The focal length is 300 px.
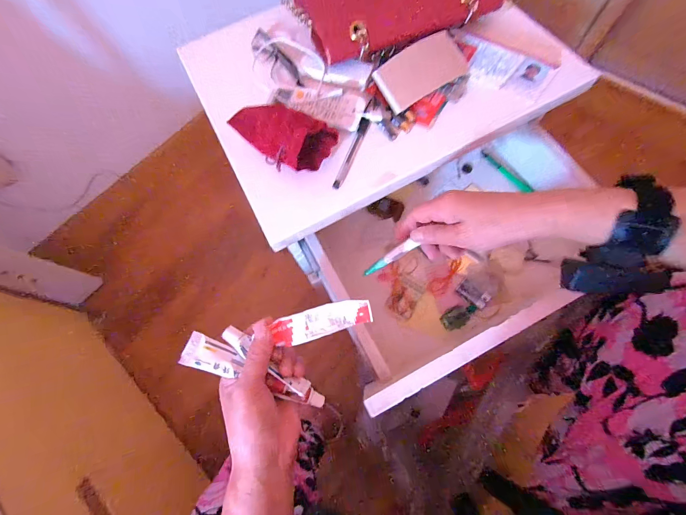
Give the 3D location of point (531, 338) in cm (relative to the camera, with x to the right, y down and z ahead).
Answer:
(33.7, 14.5, 54.1)

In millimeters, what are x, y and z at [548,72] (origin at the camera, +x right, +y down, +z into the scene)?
(270, -242, 398)

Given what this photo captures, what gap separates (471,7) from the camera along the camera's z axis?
40.6 cm

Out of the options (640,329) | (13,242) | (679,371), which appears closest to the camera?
(679,371)

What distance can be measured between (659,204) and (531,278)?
0.836ft

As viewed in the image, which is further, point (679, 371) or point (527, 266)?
point (527, 266)

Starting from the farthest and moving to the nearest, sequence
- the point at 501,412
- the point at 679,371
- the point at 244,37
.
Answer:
the point at 501,412 → the point at 244,37 → the point at 679,371

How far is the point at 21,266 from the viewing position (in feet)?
2.39

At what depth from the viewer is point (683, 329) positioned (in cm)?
30.2

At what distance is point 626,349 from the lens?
0.34 m

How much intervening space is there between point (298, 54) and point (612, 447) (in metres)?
0.64

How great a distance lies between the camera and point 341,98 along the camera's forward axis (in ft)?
1.28

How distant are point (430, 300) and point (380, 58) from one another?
36.2cm

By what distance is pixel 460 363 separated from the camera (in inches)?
12.72

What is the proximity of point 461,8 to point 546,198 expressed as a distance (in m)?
0.32

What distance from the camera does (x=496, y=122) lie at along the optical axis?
15.56 inches

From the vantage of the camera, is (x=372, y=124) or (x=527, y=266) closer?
(x=372, y=124)

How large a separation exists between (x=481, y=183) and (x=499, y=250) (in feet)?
0.42

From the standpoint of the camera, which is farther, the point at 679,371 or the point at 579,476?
the point at 579,476

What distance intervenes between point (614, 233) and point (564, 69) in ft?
0.94

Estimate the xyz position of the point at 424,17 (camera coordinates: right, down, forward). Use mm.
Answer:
(114, -337, 427)

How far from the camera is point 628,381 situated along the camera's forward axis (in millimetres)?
342

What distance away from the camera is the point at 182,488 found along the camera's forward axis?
0.59 m
